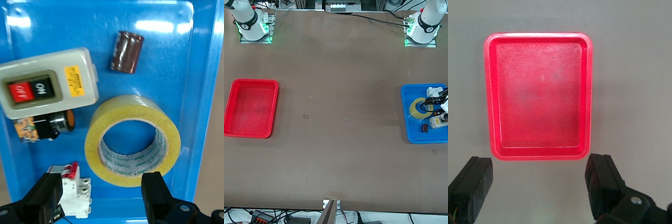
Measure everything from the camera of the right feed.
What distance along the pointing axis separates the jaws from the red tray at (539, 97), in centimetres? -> 41.0 centimetres.
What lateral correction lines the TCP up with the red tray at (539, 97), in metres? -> Left 0.027 metres.
